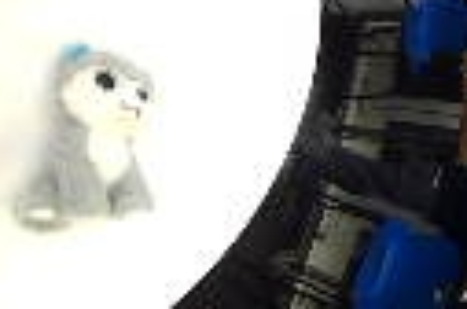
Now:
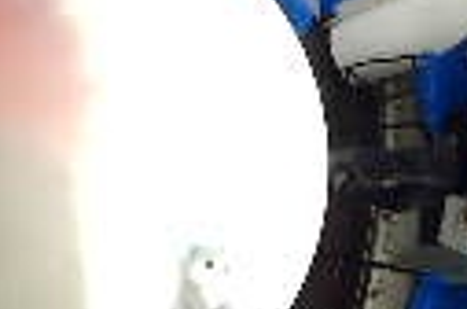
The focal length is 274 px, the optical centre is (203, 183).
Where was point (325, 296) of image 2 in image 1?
[268, 237]
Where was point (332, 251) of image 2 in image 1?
[284, 185]
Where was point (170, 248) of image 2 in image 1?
[40, 57]
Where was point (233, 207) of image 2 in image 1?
[176, 21]
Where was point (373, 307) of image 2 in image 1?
[319, 249]
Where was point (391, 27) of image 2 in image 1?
out of view
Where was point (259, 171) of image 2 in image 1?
out of view
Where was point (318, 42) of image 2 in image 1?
out of view
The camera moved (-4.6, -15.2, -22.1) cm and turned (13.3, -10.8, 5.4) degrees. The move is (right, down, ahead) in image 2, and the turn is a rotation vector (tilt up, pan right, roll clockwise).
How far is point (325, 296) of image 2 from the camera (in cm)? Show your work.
In image 1: (268, 237)
Lens distortion: too large to triangulate
Depth by eye ≈ 182.8 cm
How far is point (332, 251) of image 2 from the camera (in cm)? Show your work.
In image 1: (284, 185)
Lens distortion: too large to triangulate
Depth by eye ≈ 190.0 cm
